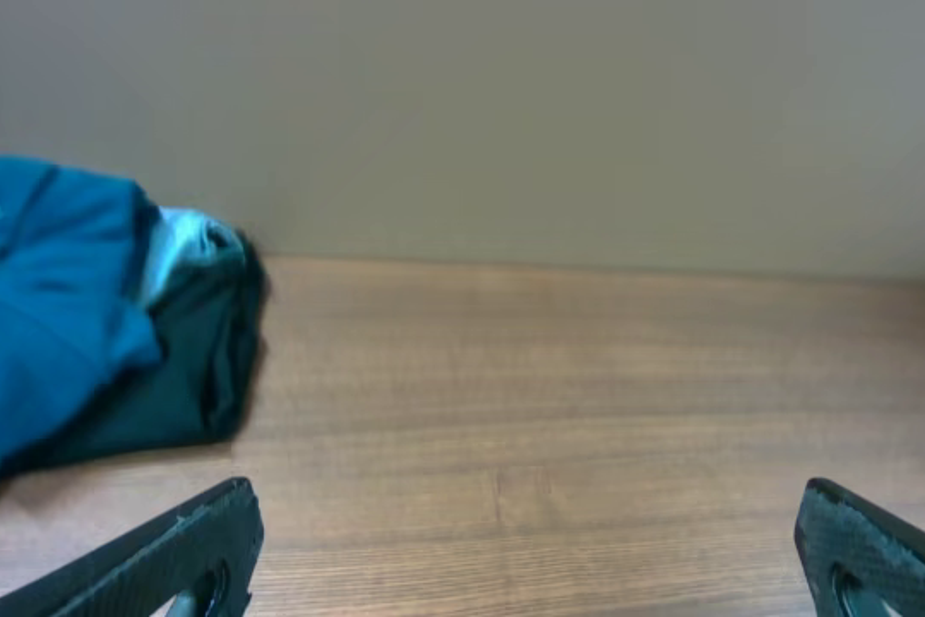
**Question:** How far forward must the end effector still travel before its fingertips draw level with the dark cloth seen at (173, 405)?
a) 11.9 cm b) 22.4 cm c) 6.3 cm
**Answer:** b

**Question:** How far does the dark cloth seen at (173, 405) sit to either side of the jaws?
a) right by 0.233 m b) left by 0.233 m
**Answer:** b

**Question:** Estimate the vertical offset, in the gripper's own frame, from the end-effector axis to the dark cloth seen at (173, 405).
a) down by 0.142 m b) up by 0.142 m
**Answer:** a

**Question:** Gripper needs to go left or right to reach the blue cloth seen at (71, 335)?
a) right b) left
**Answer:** b

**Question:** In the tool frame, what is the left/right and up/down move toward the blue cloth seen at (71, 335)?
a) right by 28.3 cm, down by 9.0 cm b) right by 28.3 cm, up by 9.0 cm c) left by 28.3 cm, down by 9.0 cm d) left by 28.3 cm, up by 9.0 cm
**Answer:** c

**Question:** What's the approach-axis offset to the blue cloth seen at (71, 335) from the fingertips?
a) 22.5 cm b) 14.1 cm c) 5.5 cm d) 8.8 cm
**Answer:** a

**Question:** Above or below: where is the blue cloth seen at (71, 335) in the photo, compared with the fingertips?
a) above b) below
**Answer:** a

